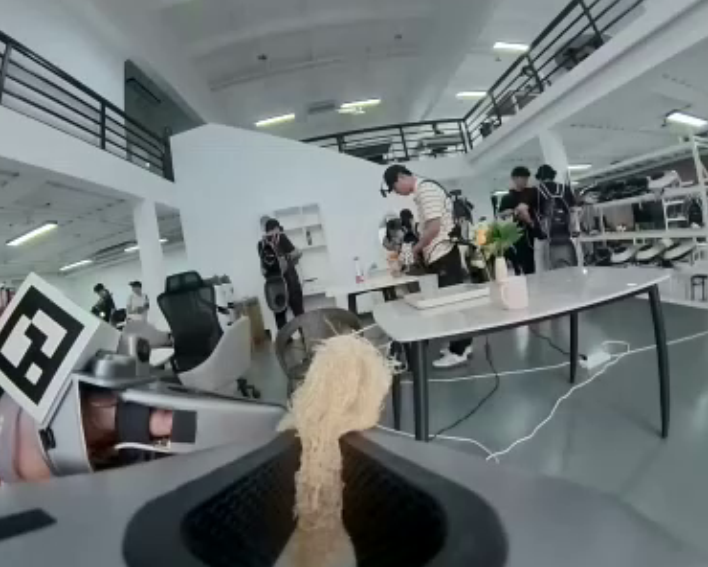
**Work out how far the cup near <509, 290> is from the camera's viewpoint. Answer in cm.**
83.2

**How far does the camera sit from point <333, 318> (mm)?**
1800

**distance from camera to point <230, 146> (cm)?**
423.2

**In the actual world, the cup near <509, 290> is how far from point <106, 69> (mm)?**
5316

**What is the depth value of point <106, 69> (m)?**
2.672

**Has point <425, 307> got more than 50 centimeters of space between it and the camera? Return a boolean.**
true

